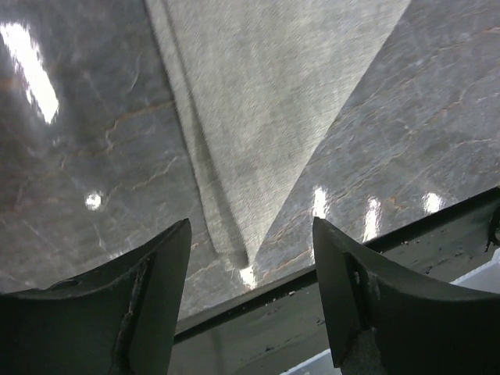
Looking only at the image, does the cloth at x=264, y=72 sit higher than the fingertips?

Yes.

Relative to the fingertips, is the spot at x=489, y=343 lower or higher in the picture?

Lower.

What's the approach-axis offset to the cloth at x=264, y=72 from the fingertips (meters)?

0.076 m.

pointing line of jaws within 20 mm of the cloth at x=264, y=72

No.

